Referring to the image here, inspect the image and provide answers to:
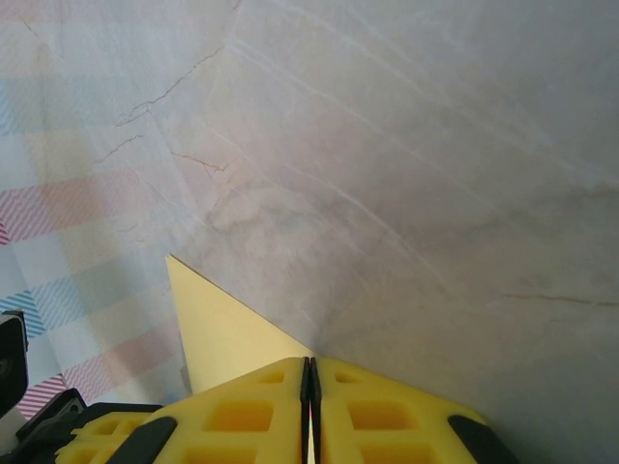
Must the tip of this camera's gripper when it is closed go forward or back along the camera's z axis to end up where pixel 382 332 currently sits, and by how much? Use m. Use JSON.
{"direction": "back", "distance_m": 0.019}

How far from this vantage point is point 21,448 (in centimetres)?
16.6

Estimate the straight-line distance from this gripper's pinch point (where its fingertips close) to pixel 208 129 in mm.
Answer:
66

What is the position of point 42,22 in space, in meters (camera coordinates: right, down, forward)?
(-0.109, -0.088, 0.157)

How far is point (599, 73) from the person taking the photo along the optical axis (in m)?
0.039

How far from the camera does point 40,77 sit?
0.185 m

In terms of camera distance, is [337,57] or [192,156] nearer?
[337,57]

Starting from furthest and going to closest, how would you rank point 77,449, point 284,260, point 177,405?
point 77,449, point 284,260, point 177,405

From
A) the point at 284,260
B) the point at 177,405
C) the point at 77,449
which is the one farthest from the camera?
the point at 77,449

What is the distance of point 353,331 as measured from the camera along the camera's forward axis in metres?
0.080

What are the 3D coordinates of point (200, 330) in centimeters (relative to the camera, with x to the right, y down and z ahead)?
(-3.8, 3.5, 13.9)

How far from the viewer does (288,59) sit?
69 mm

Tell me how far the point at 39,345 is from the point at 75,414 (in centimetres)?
61.8

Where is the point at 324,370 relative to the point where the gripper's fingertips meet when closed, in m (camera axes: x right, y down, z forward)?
(0.003, -0.006, -0.013)

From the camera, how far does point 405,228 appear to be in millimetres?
62

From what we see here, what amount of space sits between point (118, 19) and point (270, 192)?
0.075 m

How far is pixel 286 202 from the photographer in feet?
0.268

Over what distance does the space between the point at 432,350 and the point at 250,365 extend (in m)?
0.070

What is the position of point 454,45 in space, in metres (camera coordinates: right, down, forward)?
(0.019, -0.024, 0.048)

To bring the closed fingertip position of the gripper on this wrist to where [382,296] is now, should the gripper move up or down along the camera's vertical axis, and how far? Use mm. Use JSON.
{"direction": "up", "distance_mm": 23}

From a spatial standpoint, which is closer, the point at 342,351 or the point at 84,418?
the point at 342,351

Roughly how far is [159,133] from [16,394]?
144 mm

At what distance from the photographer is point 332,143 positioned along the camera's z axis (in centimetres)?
6.8

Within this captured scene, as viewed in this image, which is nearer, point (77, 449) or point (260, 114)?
point (260, 114)

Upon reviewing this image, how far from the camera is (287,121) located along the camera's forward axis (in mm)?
74

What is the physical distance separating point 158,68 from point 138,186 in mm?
50
